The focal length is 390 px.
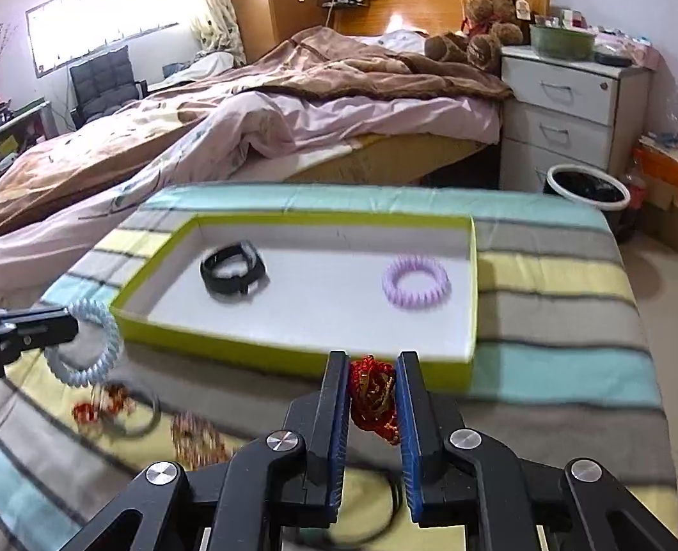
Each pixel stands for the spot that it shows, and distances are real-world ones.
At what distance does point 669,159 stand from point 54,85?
338.5 centimetres

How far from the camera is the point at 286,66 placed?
183.8 centimetres

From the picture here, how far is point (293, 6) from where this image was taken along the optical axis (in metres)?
1.99

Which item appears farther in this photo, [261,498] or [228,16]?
[228,16]

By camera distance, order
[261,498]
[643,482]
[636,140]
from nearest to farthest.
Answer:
[261,498] < [643,482] < [636,140]

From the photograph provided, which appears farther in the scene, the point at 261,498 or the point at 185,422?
the point at 185,422

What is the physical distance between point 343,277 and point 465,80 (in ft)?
3.46

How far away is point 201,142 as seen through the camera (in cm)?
72.5

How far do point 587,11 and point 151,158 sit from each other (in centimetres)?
158.6

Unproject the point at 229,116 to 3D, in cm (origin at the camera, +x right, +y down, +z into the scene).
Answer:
(-23.4, -33.2, 75.9)

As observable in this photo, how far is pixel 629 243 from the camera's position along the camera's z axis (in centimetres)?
105.2

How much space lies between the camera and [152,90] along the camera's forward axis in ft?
7.06

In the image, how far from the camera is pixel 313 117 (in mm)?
932

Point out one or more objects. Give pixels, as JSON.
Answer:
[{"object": "blue tie", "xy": [84, 346]}, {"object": "grey band", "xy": [135, 410]}, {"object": "red knotted bracelet", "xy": [372, 394]}]

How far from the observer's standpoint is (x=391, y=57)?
4.126 ft

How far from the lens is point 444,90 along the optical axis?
1.04 meters

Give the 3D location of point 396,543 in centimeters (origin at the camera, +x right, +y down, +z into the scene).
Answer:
(2.5, 13.0, 15.8)

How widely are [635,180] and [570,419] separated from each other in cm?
116.6
